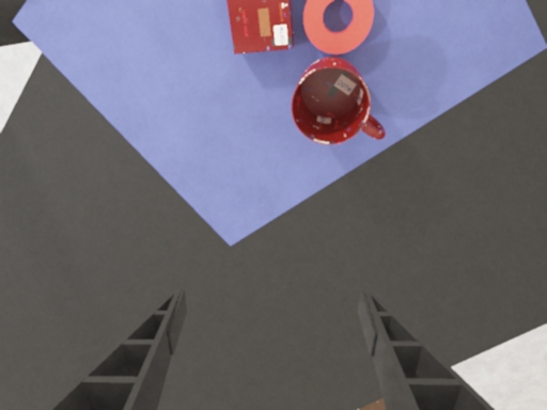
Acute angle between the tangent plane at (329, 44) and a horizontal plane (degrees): 0°
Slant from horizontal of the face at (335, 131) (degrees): 88°
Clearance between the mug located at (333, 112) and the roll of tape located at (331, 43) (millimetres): 4 millimeters
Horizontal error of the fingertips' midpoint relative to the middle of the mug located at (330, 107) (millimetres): 27 millimeters
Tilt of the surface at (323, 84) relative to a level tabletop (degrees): 0°
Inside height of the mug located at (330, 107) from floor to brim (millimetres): 79 millimeters
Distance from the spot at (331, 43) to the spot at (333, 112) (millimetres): 79 millimeters
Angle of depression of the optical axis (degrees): 59°
